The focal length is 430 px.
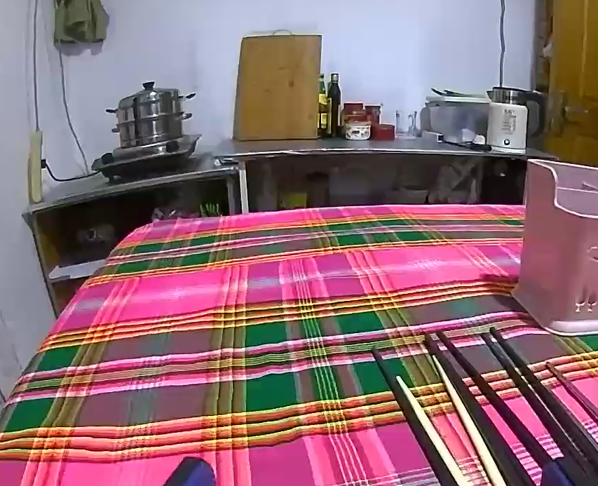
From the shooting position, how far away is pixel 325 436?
238 millimetres

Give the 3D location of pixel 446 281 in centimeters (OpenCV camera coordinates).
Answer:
(15.1, 3.8, 42.7)

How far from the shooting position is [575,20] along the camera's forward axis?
1305 millimetres

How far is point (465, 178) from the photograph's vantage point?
1734 mm

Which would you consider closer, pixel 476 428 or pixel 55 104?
pixel 476 428

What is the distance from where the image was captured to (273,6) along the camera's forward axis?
1598 millimetres

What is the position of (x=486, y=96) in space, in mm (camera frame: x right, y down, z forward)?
(704, -620, 1545)

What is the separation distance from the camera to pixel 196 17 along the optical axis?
5.184 feet

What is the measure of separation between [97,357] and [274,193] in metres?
1.382

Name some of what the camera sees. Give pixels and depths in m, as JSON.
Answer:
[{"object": "plaid tablecloth", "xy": [245, 411], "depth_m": 0.266}]

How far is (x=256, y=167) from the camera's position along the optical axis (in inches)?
63.80

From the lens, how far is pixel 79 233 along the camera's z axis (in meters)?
1.442

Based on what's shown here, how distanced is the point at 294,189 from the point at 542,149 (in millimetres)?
988

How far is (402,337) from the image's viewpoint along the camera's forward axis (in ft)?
1.097

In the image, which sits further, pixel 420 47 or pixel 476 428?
pixel 420 47

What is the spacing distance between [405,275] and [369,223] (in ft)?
0.649

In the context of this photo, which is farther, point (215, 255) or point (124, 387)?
point (215, 255)

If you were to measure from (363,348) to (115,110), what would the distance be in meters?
1.392
